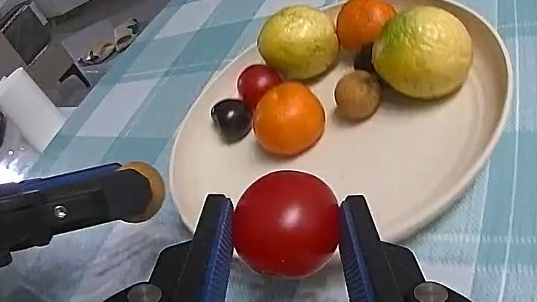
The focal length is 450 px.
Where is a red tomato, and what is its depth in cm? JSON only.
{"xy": [284, 231], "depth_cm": 11.4}
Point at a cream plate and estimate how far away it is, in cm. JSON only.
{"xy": [438, 151], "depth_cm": 21.0}
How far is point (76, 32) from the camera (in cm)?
263.2
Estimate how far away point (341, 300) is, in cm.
17.8
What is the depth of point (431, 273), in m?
0.17
